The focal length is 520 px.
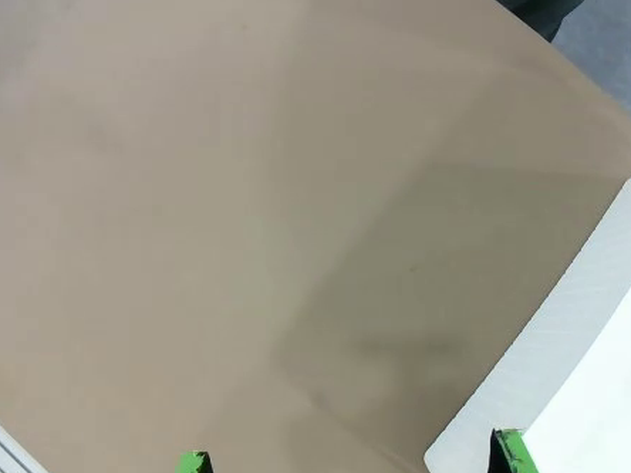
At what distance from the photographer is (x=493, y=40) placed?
1.308ft

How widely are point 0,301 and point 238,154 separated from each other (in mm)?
284

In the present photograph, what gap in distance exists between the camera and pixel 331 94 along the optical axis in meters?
0.416

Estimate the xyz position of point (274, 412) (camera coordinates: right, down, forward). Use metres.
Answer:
(-0.034, 0.140, 0.396)

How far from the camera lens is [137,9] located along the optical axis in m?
0.458

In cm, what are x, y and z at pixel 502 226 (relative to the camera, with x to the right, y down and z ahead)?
(14.4, -1.0, 38.4)

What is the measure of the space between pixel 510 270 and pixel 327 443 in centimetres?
19.8

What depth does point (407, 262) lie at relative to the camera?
0.392m

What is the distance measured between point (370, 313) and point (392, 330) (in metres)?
0.022

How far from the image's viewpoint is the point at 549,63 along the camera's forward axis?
15.33 inches

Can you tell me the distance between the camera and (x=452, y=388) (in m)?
0.376

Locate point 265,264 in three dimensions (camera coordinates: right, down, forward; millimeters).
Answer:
(-40, 22, 406)

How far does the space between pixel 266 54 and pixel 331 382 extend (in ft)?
0.913

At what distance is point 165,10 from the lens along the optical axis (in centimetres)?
45.2

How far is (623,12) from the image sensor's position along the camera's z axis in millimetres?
1062

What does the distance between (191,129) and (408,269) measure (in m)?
0.215

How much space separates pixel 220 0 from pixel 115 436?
1.329ft

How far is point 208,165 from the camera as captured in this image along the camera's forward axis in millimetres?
422
